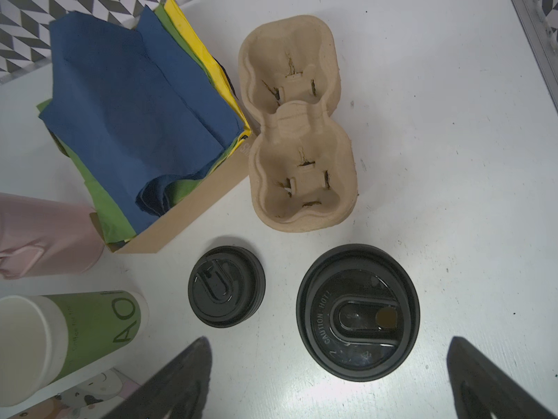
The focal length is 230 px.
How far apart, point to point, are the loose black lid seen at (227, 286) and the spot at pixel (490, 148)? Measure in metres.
Roughly 0.338 metres in a straight line.

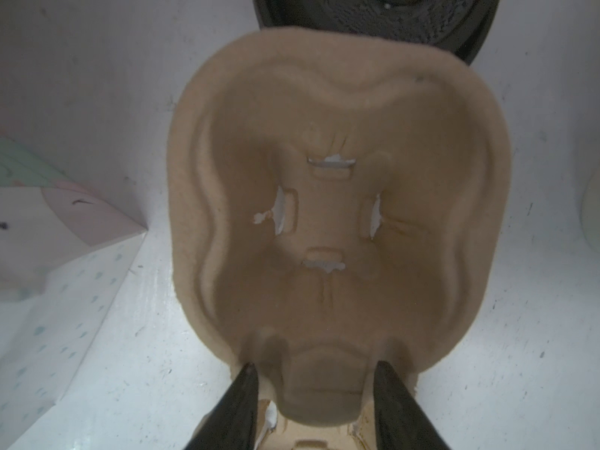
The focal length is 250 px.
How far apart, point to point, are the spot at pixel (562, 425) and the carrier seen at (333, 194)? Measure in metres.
Roughly 0.191 metres in a straight line.

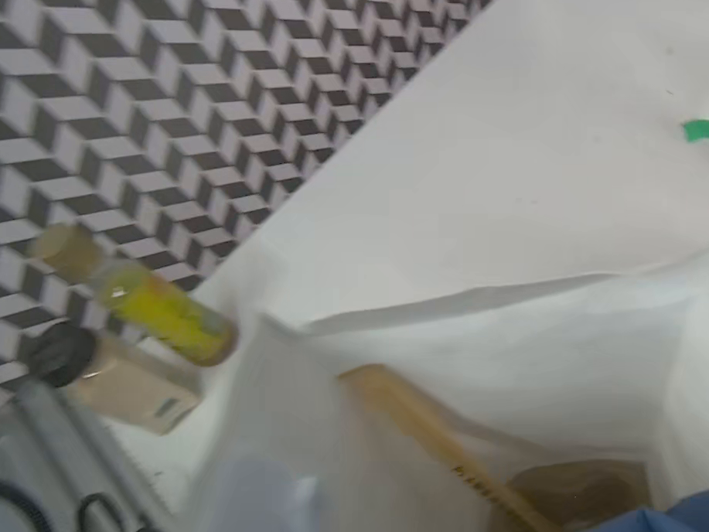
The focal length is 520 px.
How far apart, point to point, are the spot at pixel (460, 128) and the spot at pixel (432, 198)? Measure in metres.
Roughly 0.091 metres in a straight line.

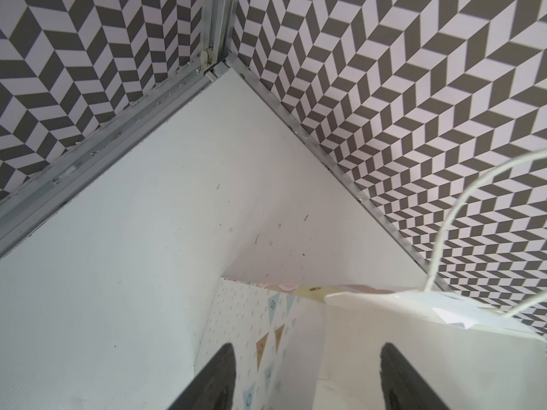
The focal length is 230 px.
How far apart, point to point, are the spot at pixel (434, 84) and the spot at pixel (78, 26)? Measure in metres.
Roughly 0.378 metres in a straight line.

